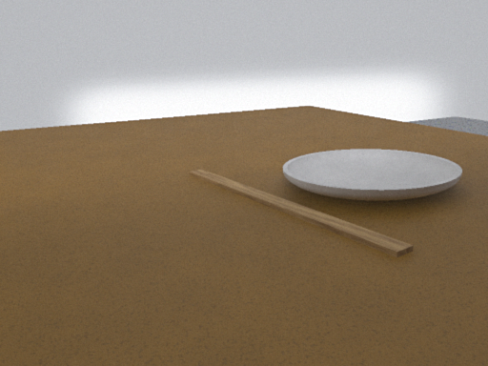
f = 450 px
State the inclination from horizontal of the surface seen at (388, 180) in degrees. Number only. 0
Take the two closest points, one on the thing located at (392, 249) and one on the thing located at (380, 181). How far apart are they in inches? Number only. 0.8
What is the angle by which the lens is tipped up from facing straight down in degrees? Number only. 75
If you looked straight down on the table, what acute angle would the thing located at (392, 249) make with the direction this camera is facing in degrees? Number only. 33
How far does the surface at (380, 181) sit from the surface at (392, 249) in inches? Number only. 6.5
